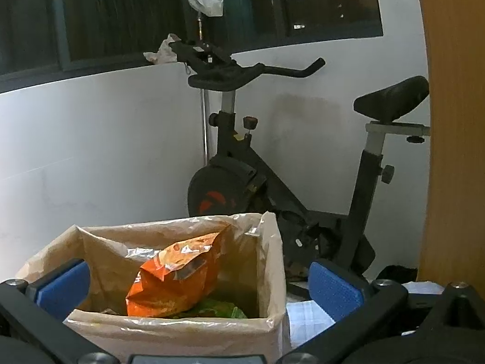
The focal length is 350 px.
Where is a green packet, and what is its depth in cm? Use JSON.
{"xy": [209, 307], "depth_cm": 39.5}
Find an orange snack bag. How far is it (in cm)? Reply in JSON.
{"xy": [180, 276], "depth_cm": 35.7}
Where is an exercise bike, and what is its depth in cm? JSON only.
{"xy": [237, 181], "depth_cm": 130.2}
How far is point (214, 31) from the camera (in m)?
1.713
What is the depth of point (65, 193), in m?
1.272
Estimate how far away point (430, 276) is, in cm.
56.1
